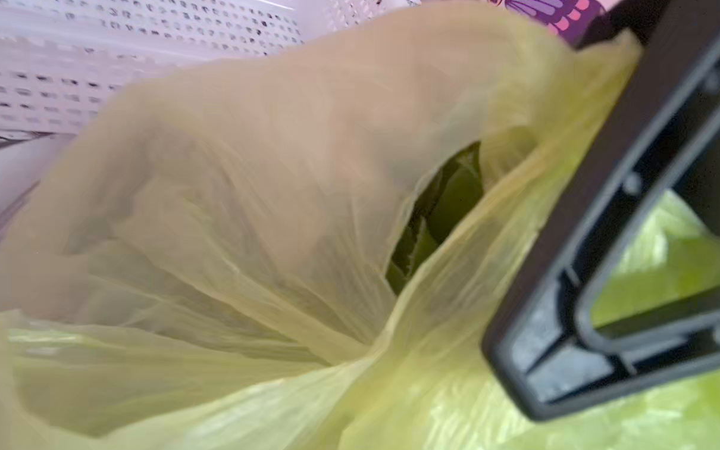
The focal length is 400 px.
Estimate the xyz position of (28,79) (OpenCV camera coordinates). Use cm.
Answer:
(-17.2, -7.0, 23.2)

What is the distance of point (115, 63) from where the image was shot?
225 mm

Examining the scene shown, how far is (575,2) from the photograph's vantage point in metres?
0.577

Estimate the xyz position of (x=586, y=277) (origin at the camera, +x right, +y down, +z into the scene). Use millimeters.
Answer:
(36, 8, 61)

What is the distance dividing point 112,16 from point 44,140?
136mm

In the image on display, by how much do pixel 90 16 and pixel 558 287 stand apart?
1.356 feet

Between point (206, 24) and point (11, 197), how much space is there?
233 millimetres

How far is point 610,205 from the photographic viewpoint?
0.201 ft

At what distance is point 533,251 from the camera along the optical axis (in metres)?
0.067

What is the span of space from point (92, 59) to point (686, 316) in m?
0.262

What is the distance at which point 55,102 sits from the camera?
0.256m

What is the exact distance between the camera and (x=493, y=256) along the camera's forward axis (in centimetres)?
8.2

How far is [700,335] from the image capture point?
2.39 inches

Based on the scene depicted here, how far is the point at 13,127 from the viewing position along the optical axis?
273 millimetres

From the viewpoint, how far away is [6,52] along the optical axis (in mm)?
211

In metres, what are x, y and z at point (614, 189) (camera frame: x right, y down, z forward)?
(0.040, -0.005, 0.061)
